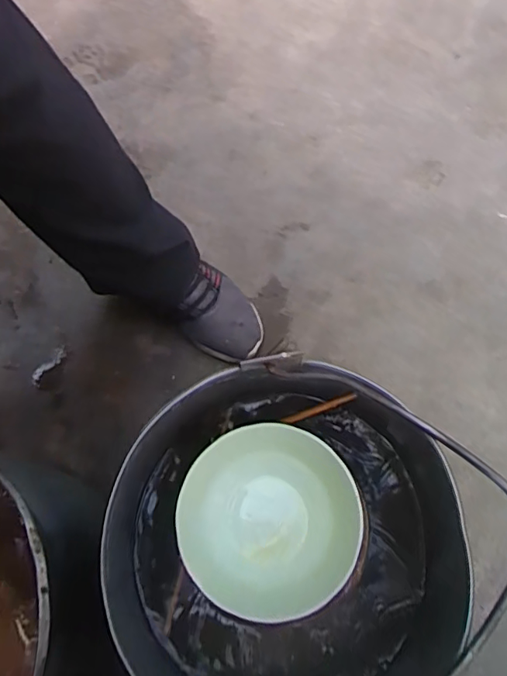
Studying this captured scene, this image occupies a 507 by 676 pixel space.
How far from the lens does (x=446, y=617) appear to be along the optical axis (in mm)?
487

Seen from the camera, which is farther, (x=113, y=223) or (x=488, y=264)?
(x=488, y=264)

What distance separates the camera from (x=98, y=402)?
0.773 metres

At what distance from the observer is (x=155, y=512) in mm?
561

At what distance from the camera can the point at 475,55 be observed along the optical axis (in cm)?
100.9

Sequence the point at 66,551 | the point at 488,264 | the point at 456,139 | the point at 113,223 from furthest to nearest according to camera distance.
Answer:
the point at 456,139, the point at 488,264, the point at 113,223, the point at 66,551

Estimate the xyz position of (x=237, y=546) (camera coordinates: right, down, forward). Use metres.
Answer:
(-0.016, 0.211, 0.537)

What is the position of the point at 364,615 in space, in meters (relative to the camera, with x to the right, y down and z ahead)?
(0.106, 0.264, 0.506)

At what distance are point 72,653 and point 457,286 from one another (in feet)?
2.345

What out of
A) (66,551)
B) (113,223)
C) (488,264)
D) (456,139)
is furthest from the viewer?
(456,139)

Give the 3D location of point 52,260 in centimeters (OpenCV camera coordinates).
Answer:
(-33.1, -12.8, 87.5)

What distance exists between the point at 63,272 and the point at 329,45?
650 millimetres

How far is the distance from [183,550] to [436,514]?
248 millimetres

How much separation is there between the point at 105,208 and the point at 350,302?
1.350 feet

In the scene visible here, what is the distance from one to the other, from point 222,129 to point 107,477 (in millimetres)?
622

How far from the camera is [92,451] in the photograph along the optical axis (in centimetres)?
73.4

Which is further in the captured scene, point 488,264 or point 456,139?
point 456,139

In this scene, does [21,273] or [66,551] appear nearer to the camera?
[66,551]

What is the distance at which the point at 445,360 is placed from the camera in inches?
31.25

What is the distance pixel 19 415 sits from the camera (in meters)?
0.767

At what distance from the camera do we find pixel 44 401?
31.10 inches

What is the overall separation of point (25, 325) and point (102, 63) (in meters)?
0.532

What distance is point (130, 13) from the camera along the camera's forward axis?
1044mm
